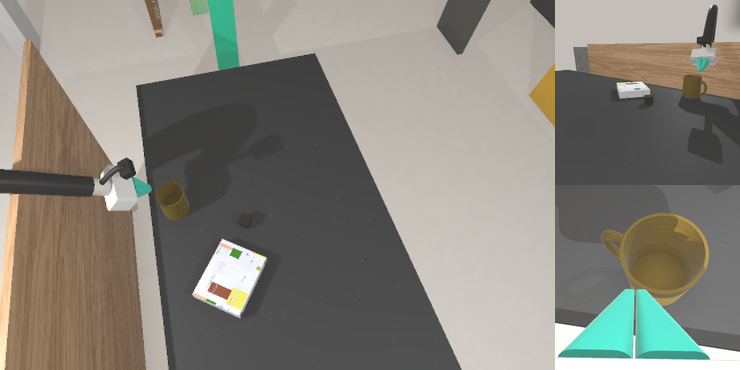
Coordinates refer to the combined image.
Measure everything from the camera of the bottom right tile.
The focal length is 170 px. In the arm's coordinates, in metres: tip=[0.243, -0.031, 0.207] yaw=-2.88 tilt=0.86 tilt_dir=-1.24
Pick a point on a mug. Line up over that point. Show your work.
Mug: pixel (660, 255)
Going straight down, the gripper lands at: (640, 311)
Offset right in the image ≈ 0.027 m
Offset up in the image ≈ 0.078 m
Image right, in the arm's axes = (cos(yaw), sin(yaw)) = (cos(-2.88), sin(-2.88)) = (-0.966, -0.259)
Image up, in the arm's axes = (-sin(yaw), cos(yaw)) = (0.259, -0.966)
Move = offset right × image right + offset up × image up = 0.027 × (-0.966, -0.259) + 0.078 × (0.259, -0.966) = (-0.006, -0.082) m
New position = tip + move = (0.243, -0.031) + (-0.006, -0.082) = (0.237, -0.113) m
Length of the move = √((-0.006)² + (-0.082)²) = 0.082 m
Lined up to begin with (within 0.02 m)? 0.082 ≥ 0.02, so no
